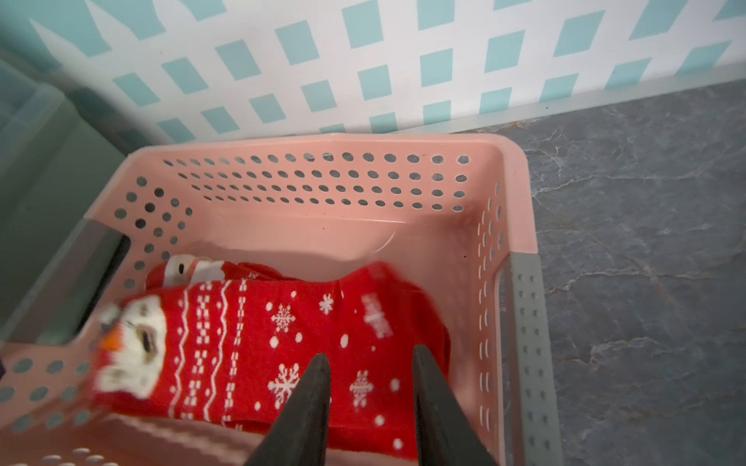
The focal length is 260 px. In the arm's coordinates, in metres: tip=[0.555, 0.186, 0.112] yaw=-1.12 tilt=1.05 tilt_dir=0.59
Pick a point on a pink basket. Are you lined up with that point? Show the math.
Pink basket: pixel (312, 206)
Where the gripper would land if lowered vertically: (393, 384)
Gap right in the image ≈ -0.072 m
Gap up in the image ≈ 0.135 m
Image right, in the arm's axes = (cos(yaw), sin(yaw)) = (cos(-1.12), sin(-1.12)) = (0.436, -0.900)
Image up, in the arm's axes = (-sin(yaw), cos(yaw)) = (0.900, 0.436)
Move = gap right × image right + gap up × image up = -0.072 × (0.436, -0.900) + 0.135 × (0.900, 0.436) = (0.090, 0.124) m
New position = tip + move = (0.555, 0.186) + (0.090, 0.124) = (0.645, 0.310) m
Distance to move = √(0.090² + 0.124²) = 0.153 m
Lined up (within 0.02 m)? 0.153 ≥ 0.02, so no
